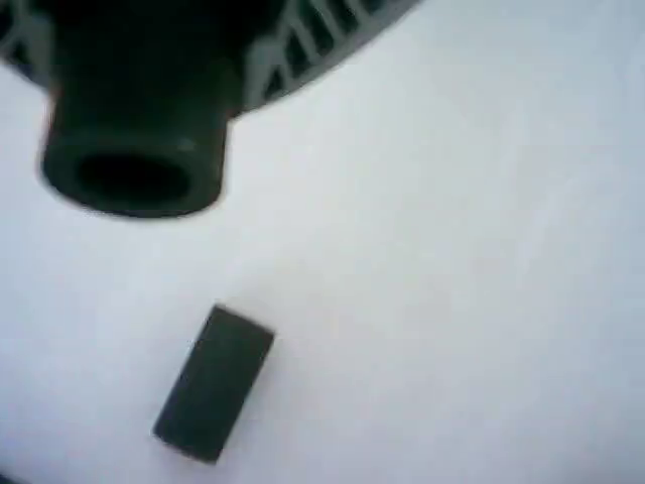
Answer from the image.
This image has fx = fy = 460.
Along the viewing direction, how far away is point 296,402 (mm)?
I'd estimate 291 millimetres.
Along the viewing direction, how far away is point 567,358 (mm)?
I'd estimate 300 millimetres.
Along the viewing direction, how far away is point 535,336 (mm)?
I'd estimate 298 millimetres.
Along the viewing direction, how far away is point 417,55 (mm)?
I'd estimate 288 millimetres.
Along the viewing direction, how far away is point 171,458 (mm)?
I'd estimate 287 millimetres.
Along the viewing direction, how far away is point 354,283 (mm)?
I'd estimate 290 millimetres.
